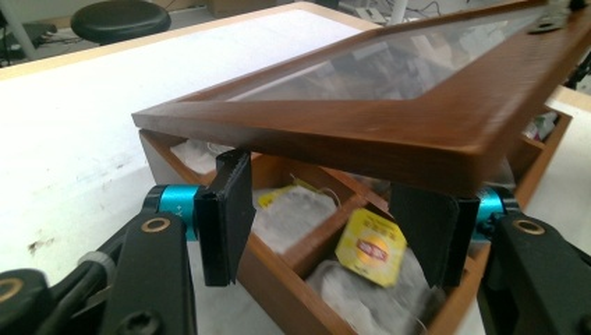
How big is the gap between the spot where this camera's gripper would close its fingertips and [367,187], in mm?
58

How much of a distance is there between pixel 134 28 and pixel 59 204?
978mm

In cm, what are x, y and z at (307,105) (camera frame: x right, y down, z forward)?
(0.4, -1.8, 8.9)

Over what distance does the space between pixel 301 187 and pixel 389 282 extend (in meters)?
0.076

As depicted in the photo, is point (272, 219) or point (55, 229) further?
point (55, 229)

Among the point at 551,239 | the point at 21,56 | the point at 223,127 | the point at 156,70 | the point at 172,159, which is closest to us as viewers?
the point at 551,239

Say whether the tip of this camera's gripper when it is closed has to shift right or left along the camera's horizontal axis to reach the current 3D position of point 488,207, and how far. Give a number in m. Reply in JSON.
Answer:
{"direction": "right", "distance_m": 0.038}

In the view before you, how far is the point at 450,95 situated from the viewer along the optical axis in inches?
2.83

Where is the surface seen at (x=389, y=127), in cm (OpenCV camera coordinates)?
(2.0, -0.8, 6.3)

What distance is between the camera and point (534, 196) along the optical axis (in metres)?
0.241

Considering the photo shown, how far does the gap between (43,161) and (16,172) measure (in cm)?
1.8

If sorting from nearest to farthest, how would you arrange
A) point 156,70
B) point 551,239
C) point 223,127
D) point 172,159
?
1. point 551,239
2. point 223,127
3. point 172,159
4. point 156,70

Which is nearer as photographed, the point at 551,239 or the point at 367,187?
the point at 551,239

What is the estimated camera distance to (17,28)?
1297 mm

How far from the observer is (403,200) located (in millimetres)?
90

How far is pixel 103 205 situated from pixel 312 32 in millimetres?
396

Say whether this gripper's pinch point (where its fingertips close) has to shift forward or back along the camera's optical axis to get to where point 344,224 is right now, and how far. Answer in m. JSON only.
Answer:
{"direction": "forward", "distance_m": 0.033}

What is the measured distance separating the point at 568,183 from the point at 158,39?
0.536 metres

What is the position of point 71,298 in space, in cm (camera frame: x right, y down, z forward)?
(-4.3, 2.5, 5.8)

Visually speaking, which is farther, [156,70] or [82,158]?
[156,70]

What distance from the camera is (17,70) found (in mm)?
341

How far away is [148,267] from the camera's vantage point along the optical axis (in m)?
0.056

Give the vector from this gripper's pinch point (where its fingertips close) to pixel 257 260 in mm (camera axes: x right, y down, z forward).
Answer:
(-27, 34, 19)

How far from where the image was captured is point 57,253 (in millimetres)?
178

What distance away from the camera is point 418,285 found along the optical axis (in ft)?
0.426

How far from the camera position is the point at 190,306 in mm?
49

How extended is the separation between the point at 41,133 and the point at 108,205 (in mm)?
120
